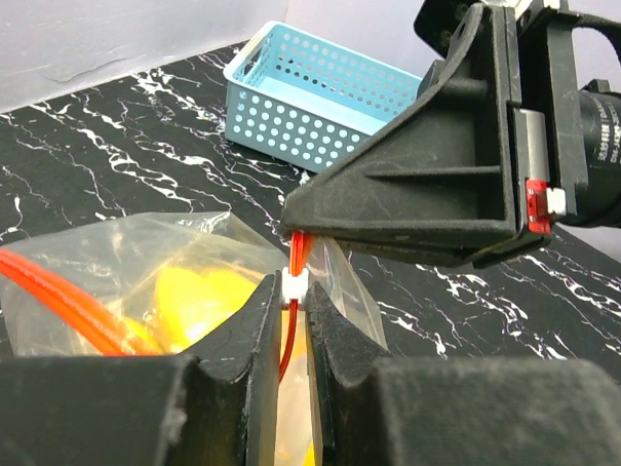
The photo places the spot at (344, 359) at a depth of 77 mm.
In the real scene, the spot at (9, 244) and the spot at (273, 276) are separated by 286 mm, point to point.
Measured from the camera, the spot at (273, 276) sits behind the spot at (228, 332) by 52 mm.
The z-distance from the camera to the spot at (9, 244) is 315 mm.
